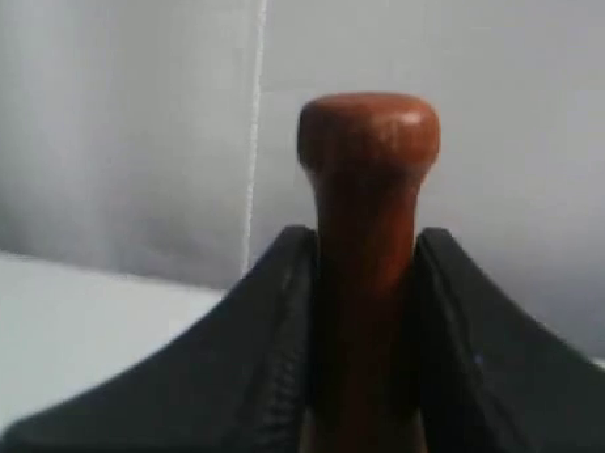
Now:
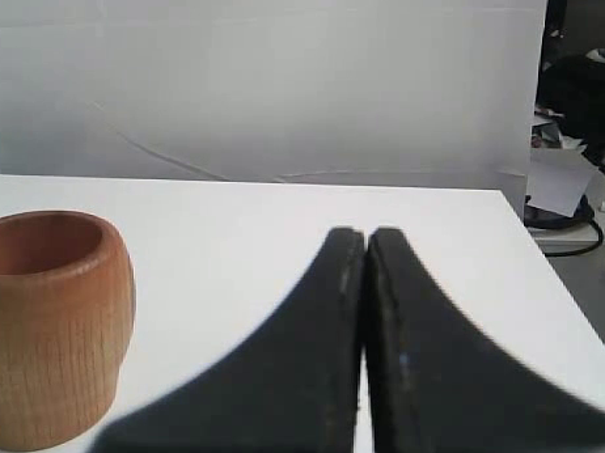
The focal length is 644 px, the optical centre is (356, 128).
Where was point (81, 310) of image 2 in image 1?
out of view
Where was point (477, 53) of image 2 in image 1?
out of view
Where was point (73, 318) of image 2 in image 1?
out of view
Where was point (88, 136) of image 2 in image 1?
hidden
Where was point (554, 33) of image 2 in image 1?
out of view
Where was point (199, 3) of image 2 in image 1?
[539, 61]
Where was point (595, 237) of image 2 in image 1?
out of view
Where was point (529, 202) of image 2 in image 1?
out of view
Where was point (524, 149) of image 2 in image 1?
out of view
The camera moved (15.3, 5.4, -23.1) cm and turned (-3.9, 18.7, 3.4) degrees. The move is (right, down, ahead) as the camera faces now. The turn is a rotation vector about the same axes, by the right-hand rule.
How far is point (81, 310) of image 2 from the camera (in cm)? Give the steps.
Same point in image 1: out of view, so can't triangulate
Depth by eye ≈ 34.8 cm
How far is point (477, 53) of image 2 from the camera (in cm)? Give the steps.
Same point in image 1: out of view, so can't triangulate
Depth by eye ≈ 78.8 cm
